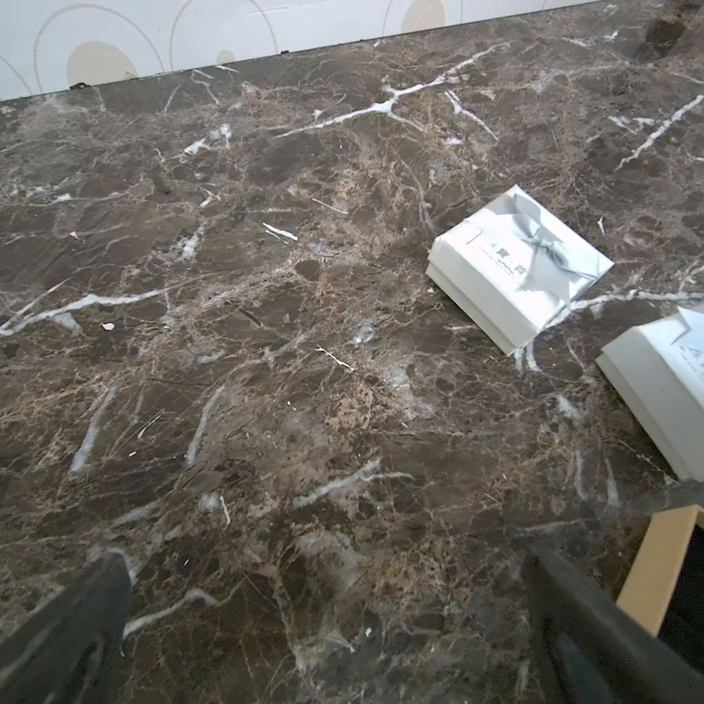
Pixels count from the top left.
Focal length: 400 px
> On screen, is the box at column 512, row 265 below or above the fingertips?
Above
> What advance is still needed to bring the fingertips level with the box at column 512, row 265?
Approx. 151 millimetres
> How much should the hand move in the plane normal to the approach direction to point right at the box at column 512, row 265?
Right by 103 millimetres, then up by 28 millimetres
